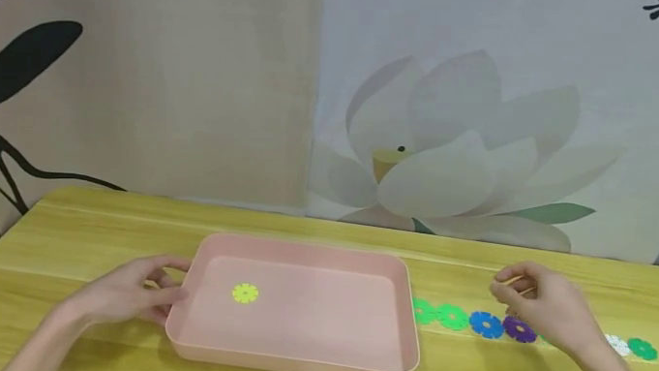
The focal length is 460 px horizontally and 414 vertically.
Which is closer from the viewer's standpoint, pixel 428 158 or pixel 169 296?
pixel 169 296

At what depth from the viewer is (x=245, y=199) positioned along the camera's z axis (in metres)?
0.698

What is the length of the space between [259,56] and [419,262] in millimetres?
366

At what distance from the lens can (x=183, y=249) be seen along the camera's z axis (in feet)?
2.039

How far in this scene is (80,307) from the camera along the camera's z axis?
1.335ft

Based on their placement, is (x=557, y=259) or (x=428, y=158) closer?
(x=428, y=158)

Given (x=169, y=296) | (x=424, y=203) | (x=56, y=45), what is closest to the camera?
(x=169, y=296)

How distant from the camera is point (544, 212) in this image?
689 millimetres

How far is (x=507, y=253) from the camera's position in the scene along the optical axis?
72.5 cm

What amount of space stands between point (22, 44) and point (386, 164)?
48.8cm

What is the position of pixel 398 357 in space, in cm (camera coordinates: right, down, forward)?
(7.6, 20.9, 52.3)

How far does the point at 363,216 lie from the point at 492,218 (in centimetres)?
19.0

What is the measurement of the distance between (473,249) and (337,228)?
208mm

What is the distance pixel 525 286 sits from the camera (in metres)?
0.553

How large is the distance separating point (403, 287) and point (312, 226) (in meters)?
0.178

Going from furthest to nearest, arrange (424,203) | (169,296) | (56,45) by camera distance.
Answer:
(424,203) → (56,45) → (169,296)

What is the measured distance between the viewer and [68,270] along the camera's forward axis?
0.564 meters

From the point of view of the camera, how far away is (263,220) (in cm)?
70.0

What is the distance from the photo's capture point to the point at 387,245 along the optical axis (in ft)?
2.261

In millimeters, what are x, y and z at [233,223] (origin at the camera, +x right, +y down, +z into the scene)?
(-144, 63, 685)

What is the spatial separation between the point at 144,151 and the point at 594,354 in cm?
58.4

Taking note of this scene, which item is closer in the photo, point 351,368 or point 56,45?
point 351,368

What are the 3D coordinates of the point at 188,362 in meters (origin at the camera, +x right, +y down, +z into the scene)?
(-0.148, 0.206, 0.485)
